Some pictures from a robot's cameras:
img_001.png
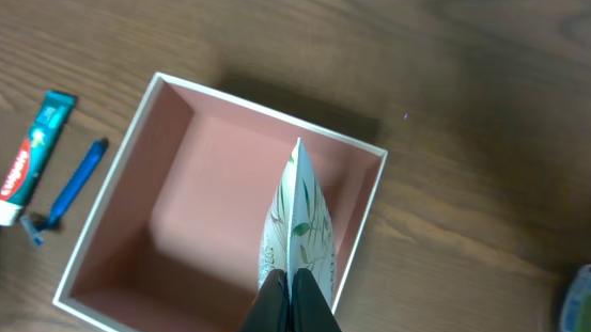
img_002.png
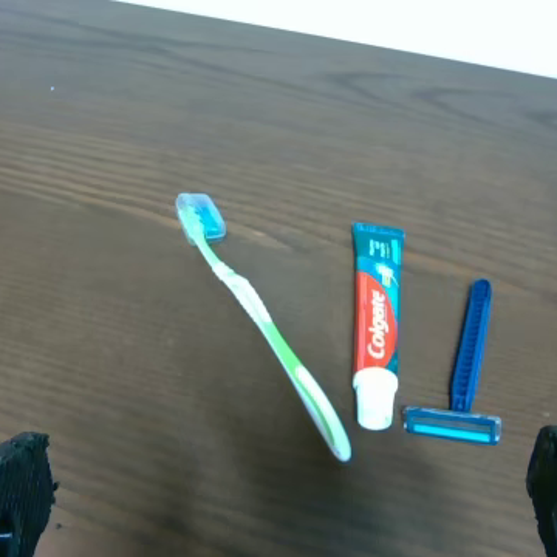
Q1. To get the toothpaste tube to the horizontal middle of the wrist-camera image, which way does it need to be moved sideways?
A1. Left.

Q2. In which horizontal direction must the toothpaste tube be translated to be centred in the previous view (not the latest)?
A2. Right.

